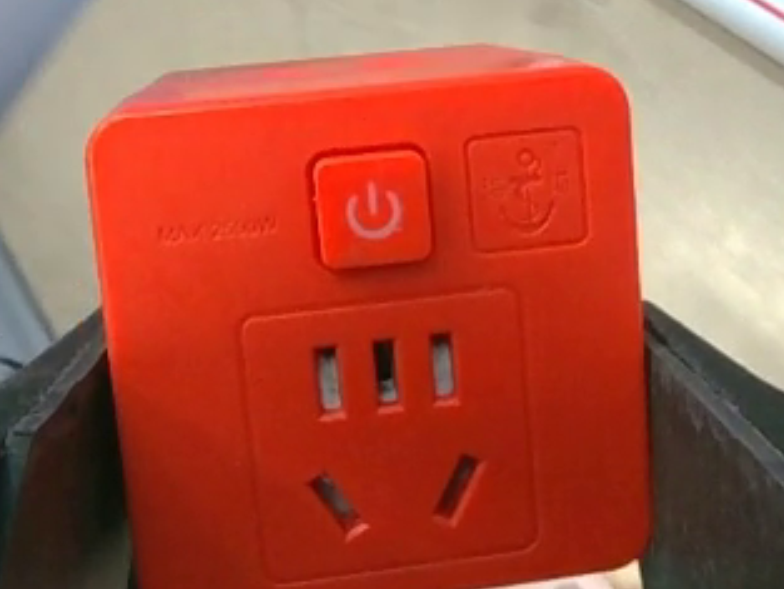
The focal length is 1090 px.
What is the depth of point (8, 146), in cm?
66.4
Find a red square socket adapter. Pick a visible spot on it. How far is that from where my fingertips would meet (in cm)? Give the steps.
Where the fingertips would meet: pixel (389, 326), depth ≈ 14.8 cm
Red square socket adapter: pixel (364, 206), depth ≈ 11.3 cm
Forward = object depth − fingertip depth = 11.3 − 14.8 = -3.5 cm
Right of the fingertips ≈ -0.2 cm
Down from the fingertips ≈ -1.9 cm
Straight-line distance = √(forward² + right² + down²) = √((-3.5)² + (-0.2)² + (-1.9)²) = 4.0 cm
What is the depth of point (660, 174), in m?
0.416
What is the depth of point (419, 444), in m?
0.116
